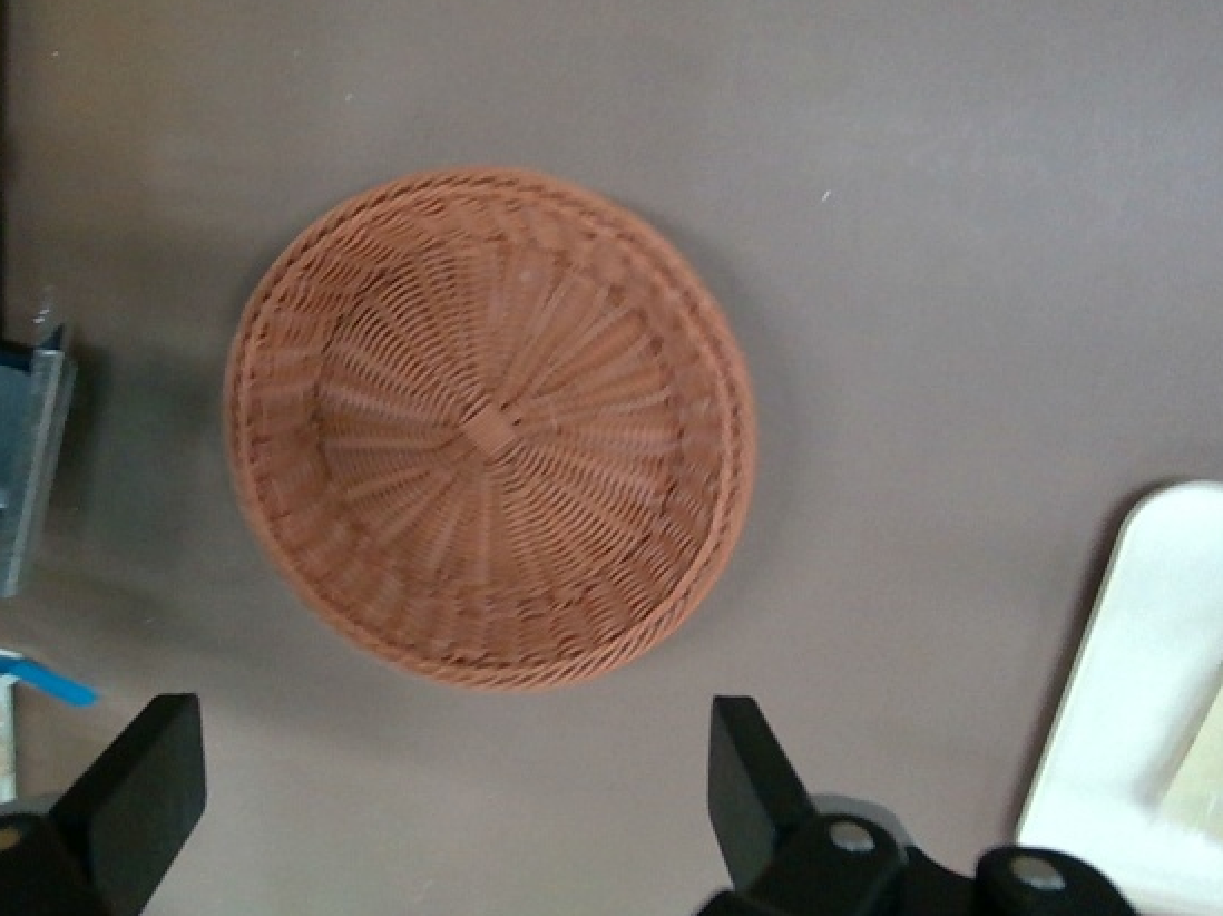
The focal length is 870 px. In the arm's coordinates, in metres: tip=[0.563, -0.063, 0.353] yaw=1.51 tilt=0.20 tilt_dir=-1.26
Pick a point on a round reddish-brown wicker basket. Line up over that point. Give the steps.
Round reddish-brown wicker basket: at (488, 397)
Spot straight below the gripper: (613, 386)
Offset right in the picture ≈ -0.072 m
Offset up in the picture ≈ -0.008 m
Picture right, in the arm's axes = (cos(yaw), sin(yaw)) = (cos(1.51), sin(1.51)) = (0.061, 0.998)
Picture up, in the arm's axes = (-sin(yaw), cos(yaw)) = (-0.998, 0.061)
Move = offset right × picture right + offset up × picture up = -0.072 × (0.061, 0.998) + (-0.008) × (-0.998, 0.061) = (0.004, -0.072) m
Target = tip + move = (0.563, -0.063) + (0.004, -0.072) = (0.567, -0.135) m
Length of the move = √(0.004² + (-0.072)²) = 0.072 m
Lined up before the move (within 0.02 m)? 0.072 ≥ 0.02, so no
